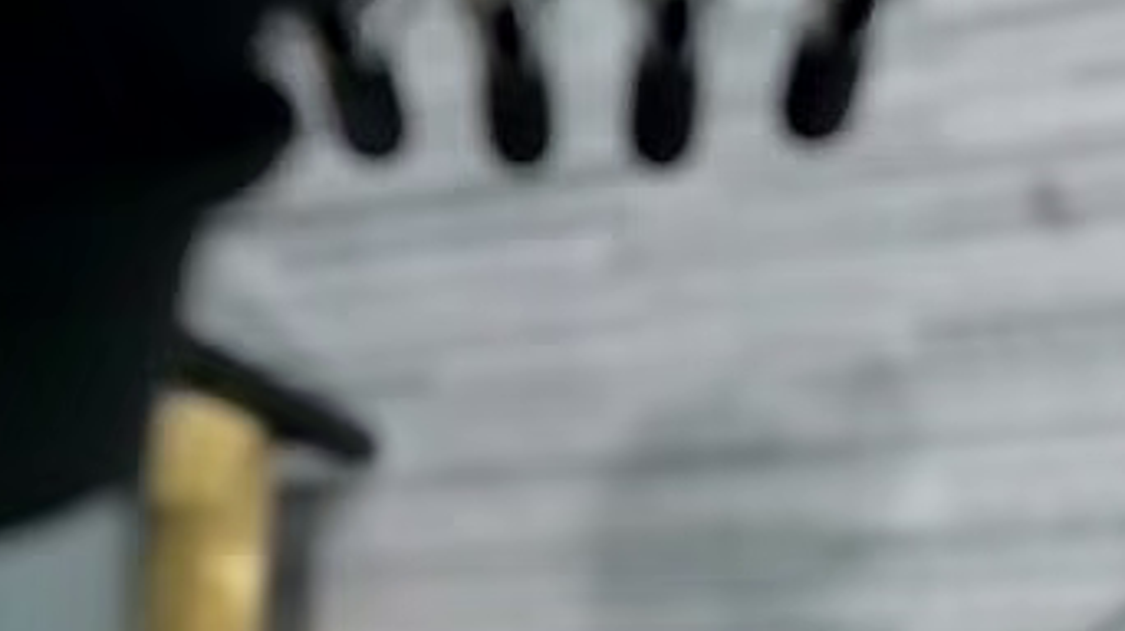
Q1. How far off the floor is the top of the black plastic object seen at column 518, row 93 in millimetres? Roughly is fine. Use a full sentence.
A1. The top of the black plastic object seen at column 518, row 93 is 498 millimeters above the floor.

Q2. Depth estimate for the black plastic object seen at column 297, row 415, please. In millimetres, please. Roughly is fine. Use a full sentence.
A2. The black plastic object seen at column 297, row 415 sits 611 millimeters from the camera.

